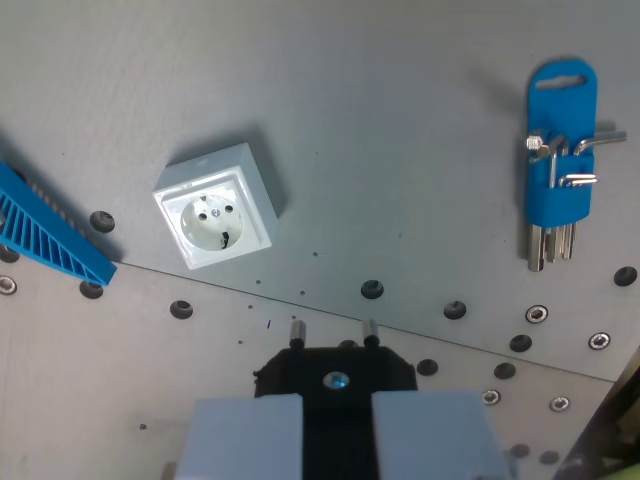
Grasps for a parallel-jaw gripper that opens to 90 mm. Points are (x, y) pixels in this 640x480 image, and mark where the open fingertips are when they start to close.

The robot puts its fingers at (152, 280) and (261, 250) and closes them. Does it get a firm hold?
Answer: No

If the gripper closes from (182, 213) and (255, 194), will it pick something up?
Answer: No

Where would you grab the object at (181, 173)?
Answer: [[162, 220], [276, 186]]

